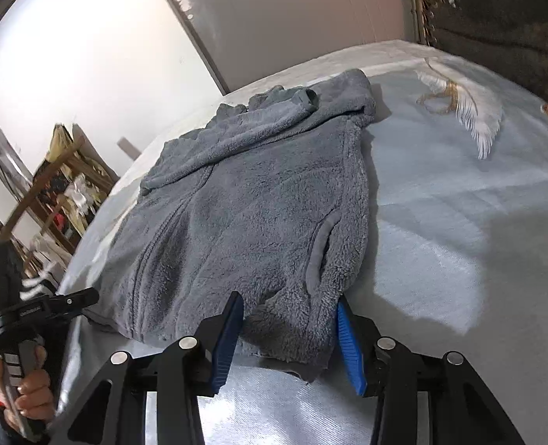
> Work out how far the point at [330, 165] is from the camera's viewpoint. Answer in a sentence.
It's roughly 184 mm from the lens.
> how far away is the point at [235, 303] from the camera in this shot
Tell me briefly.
Maybe 103 mm.
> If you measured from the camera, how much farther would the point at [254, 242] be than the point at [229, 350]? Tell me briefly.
Roughly 78 mm.
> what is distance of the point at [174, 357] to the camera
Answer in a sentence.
Its depth is about 64 mm.
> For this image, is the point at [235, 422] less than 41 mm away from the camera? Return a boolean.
False
